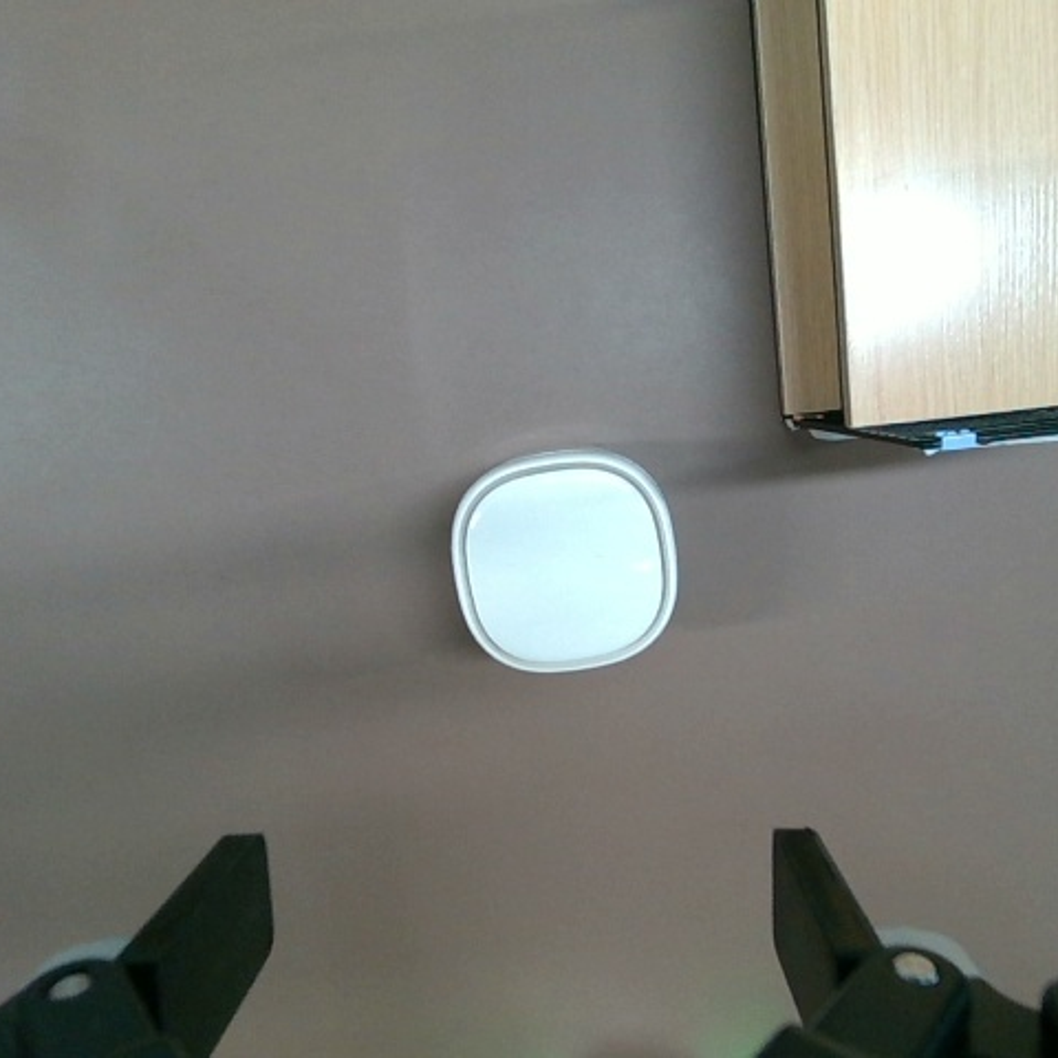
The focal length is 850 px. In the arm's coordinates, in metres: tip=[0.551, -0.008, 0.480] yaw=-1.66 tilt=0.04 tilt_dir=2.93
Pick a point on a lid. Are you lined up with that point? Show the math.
Lid: at (560, 538)
Spot straight below the gripper: (571, 522)
Error right in the image ≈ -0.007 m
Error up in the image ≈ -0.010 m
Image right, in the arm's axes = (cos(yaw), sin(yaw)) = (cos(-1.66), sin(-1.66)) = (-0.089, -0.996)
Image up, in the arm's axes = (-sin(yaw), cos(yaw)) = (0.996, -0.089)
Move = error right × image right + error up × image up = -0.007 × (-0.089, -0.996) + (-0.010) × (0.996, -0.089) = (-0.009, 0.008) m
Target = tip + move = (0.551, -0.008) + (-0.009, 0.008) = (0.542, 0.000) m
Distance to move = √((-0.009)² + 0.008²) = 0.012 m
Lined up (within 0.02 m)? 0.012 < 0.02, so yes
